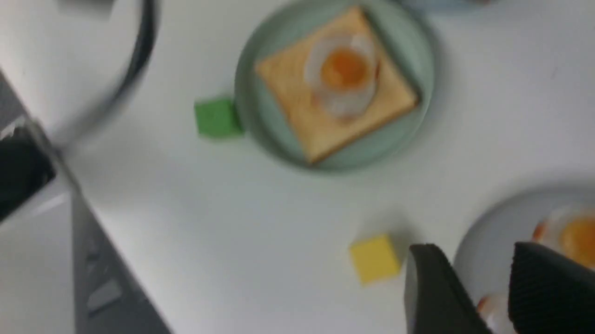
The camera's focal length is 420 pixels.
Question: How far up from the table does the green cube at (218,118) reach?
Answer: 3.7 centimetres

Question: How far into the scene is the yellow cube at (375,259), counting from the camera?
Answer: 34.9 centimetres

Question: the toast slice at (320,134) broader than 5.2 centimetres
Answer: yes

